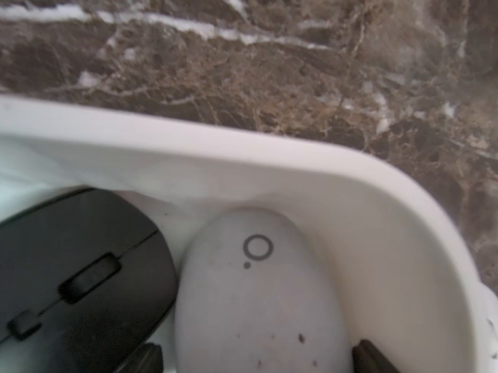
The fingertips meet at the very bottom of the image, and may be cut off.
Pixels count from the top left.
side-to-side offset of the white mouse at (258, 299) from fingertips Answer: 0.1 centimeters right
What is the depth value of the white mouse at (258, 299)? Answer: approx. 7.9 centimeters
